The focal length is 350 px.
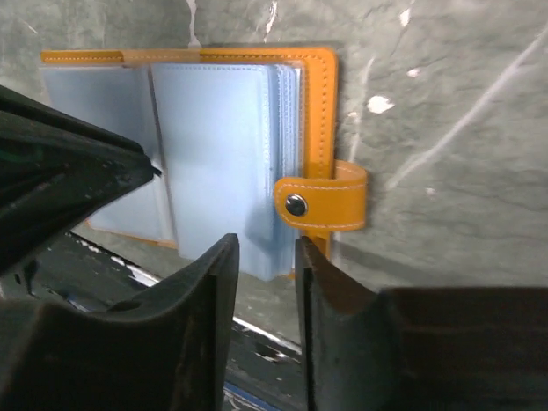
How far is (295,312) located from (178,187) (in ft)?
0.291

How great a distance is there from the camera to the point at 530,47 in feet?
0.331

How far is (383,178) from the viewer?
0.136 m

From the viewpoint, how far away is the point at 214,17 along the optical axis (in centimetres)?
13.8

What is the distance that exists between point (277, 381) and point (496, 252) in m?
0.146

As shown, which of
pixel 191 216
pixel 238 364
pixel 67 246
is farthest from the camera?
pixel 67 246

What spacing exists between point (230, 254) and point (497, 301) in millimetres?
112

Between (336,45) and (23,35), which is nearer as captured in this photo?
(336,45)

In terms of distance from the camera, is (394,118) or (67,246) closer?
(394,118)

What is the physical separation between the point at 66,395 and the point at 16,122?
104 millimetres

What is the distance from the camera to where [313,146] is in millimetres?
134

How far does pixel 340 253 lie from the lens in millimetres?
157

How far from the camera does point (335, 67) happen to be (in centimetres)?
12.2

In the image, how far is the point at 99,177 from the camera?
0.143 metres

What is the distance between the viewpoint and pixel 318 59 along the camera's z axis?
123 millimetres

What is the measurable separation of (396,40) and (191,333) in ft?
0.363

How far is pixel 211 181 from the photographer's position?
0.159 m

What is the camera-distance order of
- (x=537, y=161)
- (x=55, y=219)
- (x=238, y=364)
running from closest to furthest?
1. (x=537, y=161)
2. (x=55, y=219)
3. (x=238, y=364)

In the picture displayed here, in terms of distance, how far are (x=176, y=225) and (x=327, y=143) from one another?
91 millimetres

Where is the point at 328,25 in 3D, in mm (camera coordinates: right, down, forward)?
(20, -64, 122)

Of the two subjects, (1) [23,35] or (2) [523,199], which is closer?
(2) [523,199]

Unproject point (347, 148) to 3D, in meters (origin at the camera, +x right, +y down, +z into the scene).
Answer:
(0.029, -0.023, 0.137)

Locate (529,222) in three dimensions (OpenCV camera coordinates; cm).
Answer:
(9.0, 0.6, 11.9)
